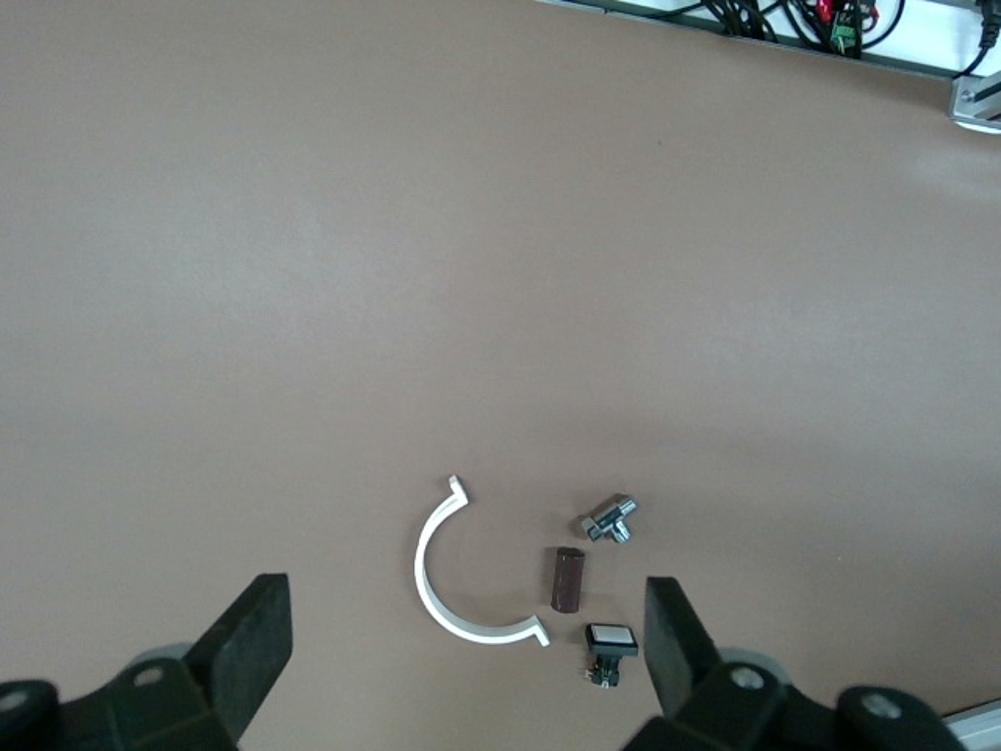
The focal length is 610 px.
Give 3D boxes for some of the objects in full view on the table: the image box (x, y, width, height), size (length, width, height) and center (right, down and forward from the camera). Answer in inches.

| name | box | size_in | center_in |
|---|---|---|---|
| dark brown cylinder | [551, 548, 34, 65] | [2.5, 1.1, 0.9] | [2.7, 8.3, 24.8] |
| metal pipe fitting | [582, 494, 56, 49] | [2.0, 1.8, 0.7] | [4.4, 5.8, 24.8] |
| white curved plastic part | [414, 476, 135, 170] | [7.7, 3.6, 0.8] | [-1.5, 8.3, 24.6] |

